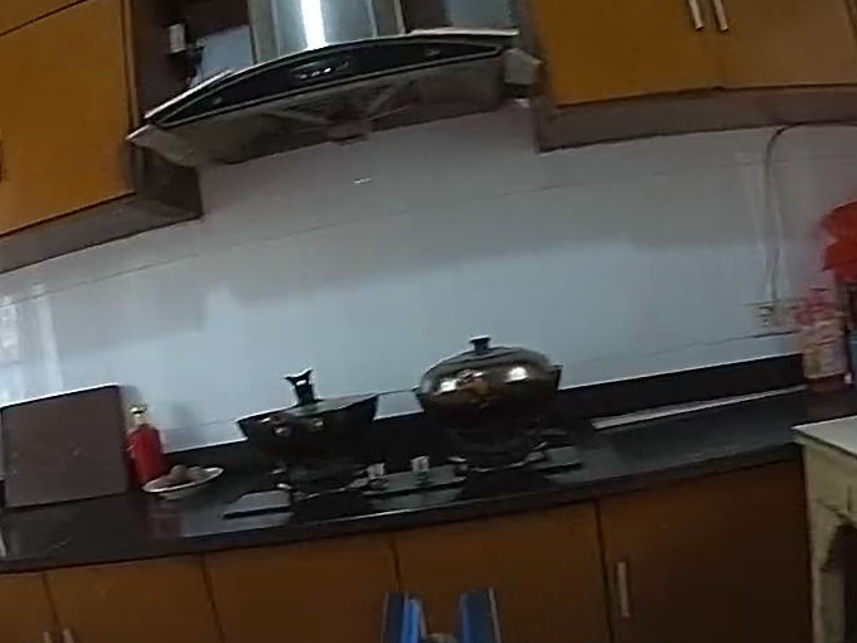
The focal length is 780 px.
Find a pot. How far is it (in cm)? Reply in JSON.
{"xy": [493, 396], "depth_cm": 155.9}
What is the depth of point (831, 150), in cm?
179.0
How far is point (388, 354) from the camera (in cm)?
193.5
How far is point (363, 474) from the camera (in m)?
1.630
